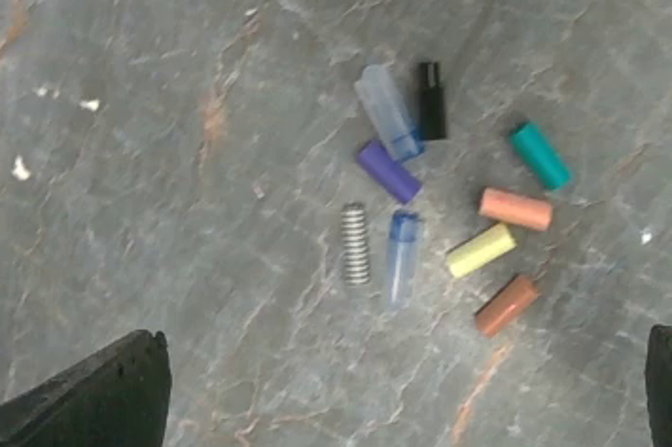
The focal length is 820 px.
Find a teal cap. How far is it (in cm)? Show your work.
Pixel: (532, 144)
Opposite edges: (518, 129), (562, 184)
Apparent size = √((562 - 518)² + (184 - 129)²) = 70 px
Physical size ≈ 3.0 cm
Depth = focal length × physical size / apparent size = 820 × 3.0 / 70 = 35.1 cm
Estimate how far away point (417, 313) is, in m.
0.379
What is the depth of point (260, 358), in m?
0.390
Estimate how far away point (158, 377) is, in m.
0.142
